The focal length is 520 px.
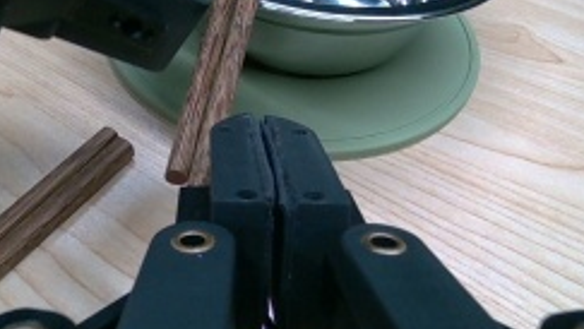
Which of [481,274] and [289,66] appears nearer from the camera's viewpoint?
[481,274]

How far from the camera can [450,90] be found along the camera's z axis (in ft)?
0.694

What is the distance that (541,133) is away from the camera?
8.20 inches

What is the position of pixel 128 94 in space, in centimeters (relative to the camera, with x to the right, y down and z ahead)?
(-6.2, -2.6, 19.0)

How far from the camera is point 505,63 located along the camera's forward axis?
0.235 metres

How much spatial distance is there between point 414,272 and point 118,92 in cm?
15.0

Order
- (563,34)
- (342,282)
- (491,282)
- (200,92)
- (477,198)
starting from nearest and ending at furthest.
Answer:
(342,282) < (200,92) < (491,282) < (477,198) < (563,34)

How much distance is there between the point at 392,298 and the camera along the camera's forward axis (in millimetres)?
64

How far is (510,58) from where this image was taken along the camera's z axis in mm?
238

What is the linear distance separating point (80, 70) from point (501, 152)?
15.9cm

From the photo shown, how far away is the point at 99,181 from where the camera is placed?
0.158 m

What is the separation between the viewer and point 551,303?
0.160m

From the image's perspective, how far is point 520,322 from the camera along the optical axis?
0.154 metres

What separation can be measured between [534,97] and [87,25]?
178 millimetres

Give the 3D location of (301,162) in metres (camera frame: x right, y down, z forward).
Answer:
(0.001, 0.000, 0.089)

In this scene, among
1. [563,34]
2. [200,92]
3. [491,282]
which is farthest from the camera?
[563,34]

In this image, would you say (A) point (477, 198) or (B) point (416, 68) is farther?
(B) point (416, 68)

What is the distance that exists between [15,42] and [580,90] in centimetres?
23.2

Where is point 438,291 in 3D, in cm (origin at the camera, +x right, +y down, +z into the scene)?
(1.7, 1.5, 6.6)

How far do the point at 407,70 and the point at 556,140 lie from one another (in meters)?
0.059

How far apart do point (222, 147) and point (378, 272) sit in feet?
0.120

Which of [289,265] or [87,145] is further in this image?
[87,145]

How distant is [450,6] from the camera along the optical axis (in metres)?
0.160
